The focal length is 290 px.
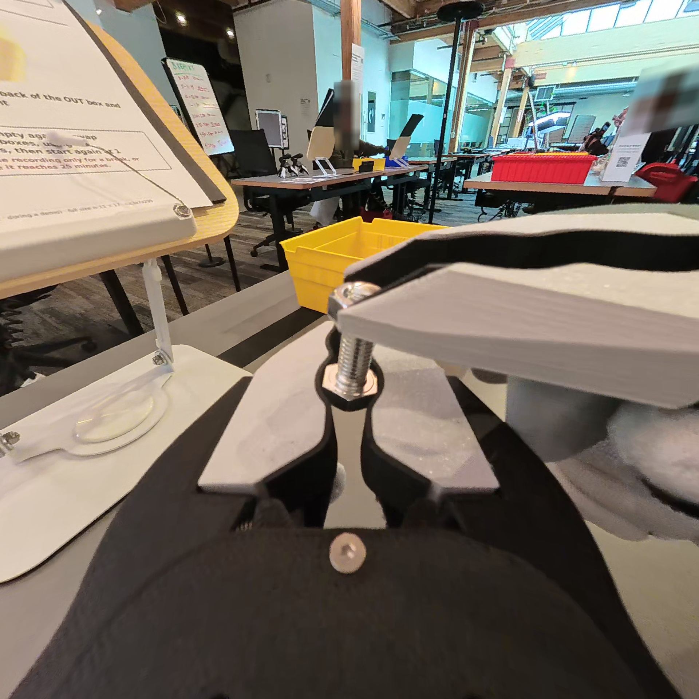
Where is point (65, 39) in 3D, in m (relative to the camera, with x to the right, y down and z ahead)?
(-0.232, -0.253, 0.239)

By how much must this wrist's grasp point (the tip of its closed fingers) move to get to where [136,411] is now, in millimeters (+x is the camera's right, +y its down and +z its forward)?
(-204, 70, 139)

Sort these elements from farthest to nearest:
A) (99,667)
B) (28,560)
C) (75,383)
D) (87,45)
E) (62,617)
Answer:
(75,383)
(87,45)
(28,560)
(62,617)
(99,667)

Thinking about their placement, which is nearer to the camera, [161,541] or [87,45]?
[161,541]

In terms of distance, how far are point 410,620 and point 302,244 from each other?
46.9cm

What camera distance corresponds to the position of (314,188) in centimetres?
224.4

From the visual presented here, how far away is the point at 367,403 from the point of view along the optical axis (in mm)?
91

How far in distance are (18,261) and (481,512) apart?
248 mm

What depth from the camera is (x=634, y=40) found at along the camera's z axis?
4.662 m

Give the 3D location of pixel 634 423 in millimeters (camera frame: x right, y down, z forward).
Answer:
(60, 16, 61)

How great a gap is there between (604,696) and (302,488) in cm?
5.5

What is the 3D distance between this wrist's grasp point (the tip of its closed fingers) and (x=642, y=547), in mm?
240

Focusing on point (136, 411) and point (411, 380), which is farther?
point (136, 411)

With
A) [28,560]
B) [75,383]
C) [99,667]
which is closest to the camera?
[99,667]

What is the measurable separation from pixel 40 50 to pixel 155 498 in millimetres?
364

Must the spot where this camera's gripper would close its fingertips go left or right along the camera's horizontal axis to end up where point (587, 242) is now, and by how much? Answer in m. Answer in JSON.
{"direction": "right", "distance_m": 0.064}

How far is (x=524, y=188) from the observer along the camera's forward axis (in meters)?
1.375

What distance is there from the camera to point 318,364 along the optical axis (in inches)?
3.87

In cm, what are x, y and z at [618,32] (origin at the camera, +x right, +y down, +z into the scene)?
(432.2, -508.2, 470.8)

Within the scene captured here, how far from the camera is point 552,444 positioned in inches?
3.08

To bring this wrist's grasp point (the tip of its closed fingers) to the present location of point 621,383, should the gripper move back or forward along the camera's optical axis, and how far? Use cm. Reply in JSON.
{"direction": "back", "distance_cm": 9.2}

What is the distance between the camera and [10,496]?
221 mm

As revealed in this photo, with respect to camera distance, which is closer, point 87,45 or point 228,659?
point 228,659

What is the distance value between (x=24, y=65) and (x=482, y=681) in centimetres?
39.6

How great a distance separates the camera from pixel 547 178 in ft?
4.504

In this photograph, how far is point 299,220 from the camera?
4.439 meters

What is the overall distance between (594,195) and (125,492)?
6.029 ft
